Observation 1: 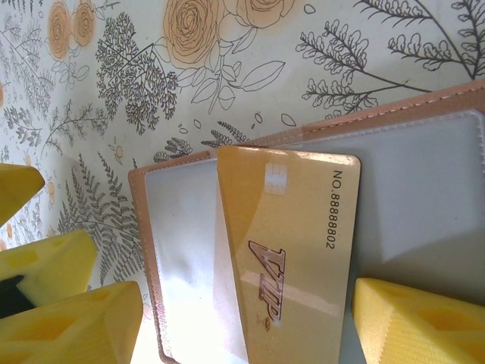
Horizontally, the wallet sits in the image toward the right.
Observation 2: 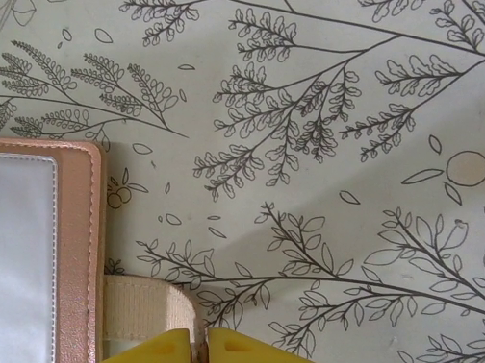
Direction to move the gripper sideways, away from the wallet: right.
